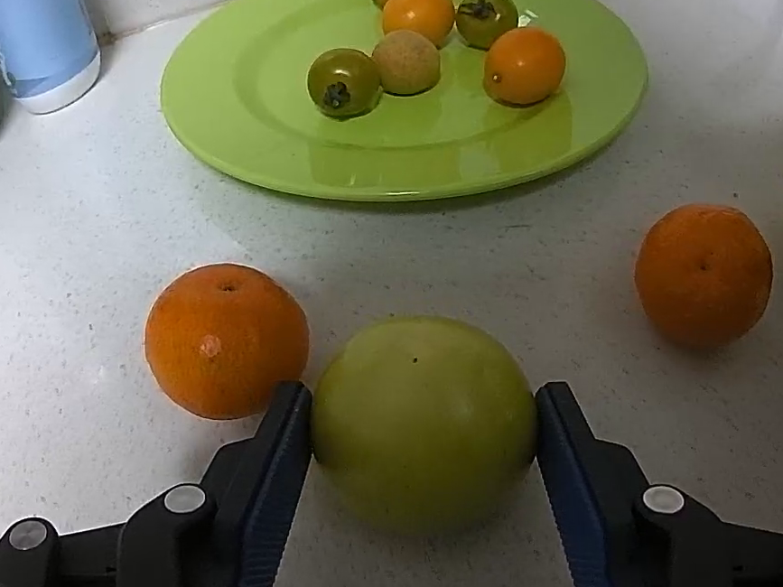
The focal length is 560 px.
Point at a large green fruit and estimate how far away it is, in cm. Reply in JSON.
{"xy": [421, 407], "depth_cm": 9.7}
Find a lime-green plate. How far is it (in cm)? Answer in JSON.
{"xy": [236, 81], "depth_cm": 23.2}
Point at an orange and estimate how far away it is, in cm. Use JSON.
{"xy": [226, 334], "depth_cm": 12.1}
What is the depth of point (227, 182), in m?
0.20
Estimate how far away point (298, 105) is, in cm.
22.7
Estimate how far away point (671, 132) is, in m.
0.22
